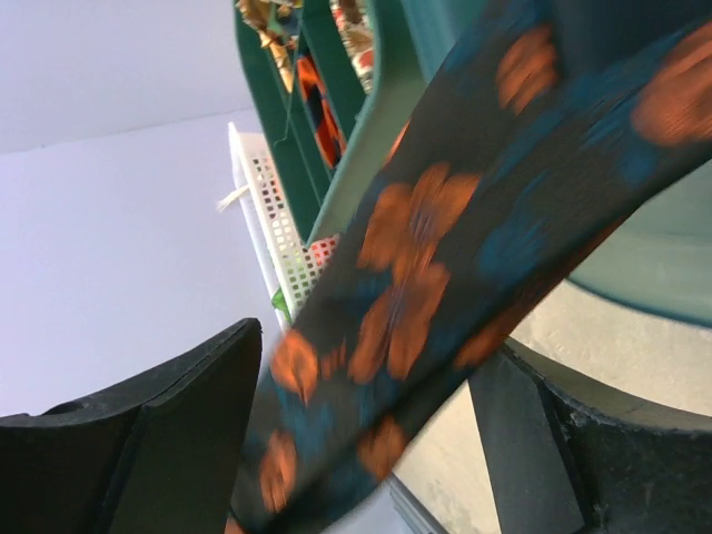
Q1. How far is the fabric at x=329, y=136 from me, looking through this camera?
A1. About 13.0 in.

Q2. Quick one: lateral offset from the jaws to the fabric at x=329, y=136?
A2. Left 1.0 in.

